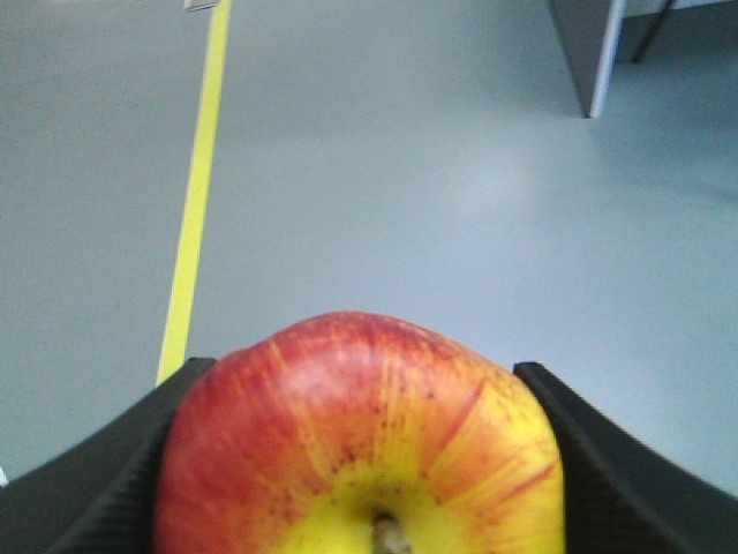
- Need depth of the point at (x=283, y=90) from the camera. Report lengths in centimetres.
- 163.6 cm
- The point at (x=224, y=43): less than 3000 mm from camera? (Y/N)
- Y
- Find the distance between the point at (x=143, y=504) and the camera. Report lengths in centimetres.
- 8.7 cm
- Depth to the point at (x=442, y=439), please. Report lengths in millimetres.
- 92 mm
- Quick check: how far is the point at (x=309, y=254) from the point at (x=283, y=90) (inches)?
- 22.2 in
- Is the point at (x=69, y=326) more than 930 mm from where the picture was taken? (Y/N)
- Y
